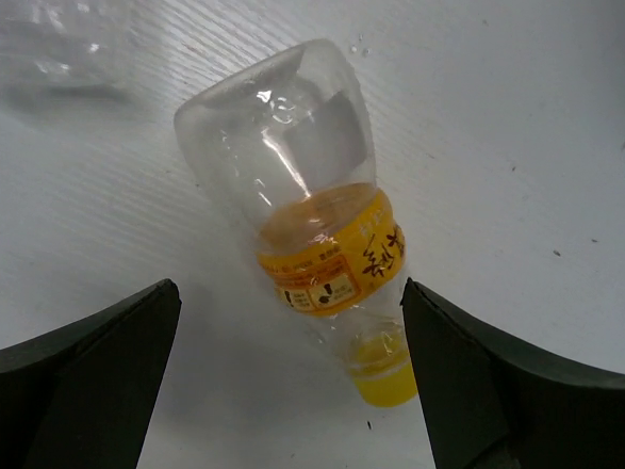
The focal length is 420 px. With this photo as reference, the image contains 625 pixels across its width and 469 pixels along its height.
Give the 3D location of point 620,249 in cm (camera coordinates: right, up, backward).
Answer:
(16.4, -0.8, -22.1)

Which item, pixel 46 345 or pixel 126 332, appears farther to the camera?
pixel 126 332

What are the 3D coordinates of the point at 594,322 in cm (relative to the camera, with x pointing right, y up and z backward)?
(15.5, -4.8, -22.7)

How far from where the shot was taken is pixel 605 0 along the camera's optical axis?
0.647ft

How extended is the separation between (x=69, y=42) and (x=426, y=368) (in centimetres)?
18.1

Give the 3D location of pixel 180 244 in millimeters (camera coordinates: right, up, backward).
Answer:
(-59, -5, -186)

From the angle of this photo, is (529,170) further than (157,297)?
Yes

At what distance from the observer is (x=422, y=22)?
18.6 cm

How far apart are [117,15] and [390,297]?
0.546 feet

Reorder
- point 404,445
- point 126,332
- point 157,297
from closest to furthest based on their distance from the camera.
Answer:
point 126,332 → point 157,297 → point 404,445

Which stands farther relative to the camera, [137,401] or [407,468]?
[407,468]

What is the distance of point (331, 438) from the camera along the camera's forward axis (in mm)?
214

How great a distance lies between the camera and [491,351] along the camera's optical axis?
8.5 centimetres

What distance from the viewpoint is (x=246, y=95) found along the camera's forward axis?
0.177 metres

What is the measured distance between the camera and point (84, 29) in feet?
0.546

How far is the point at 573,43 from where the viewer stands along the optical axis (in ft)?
0.650

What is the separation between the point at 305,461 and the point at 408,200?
0.471 feet

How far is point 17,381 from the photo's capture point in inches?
2.58

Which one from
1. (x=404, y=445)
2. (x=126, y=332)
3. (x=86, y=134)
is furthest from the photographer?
(x=404, y=445)

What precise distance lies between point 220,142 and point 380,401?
5.41 inches

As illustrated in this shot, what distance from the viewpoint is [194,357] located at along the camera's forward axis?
196 millimetres

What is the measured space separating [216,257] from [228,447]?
0.098 m

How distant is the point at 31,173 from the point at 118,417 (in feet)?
0.402
